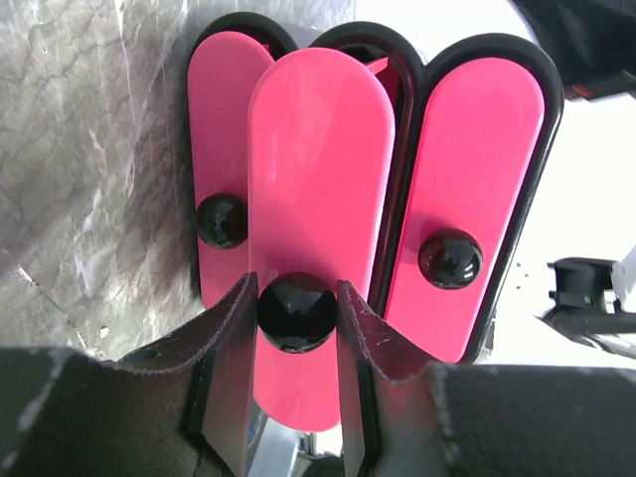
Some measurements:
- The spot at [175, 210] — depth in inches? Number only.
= 8.8
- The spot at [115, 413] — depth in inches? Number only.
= 1.6
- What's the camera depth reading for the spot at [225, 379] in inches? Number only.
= 3.0
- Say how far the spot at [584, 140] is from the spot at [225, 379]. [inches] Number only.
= 30.5
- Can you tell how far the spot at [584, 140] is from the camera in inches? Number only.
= 25.8
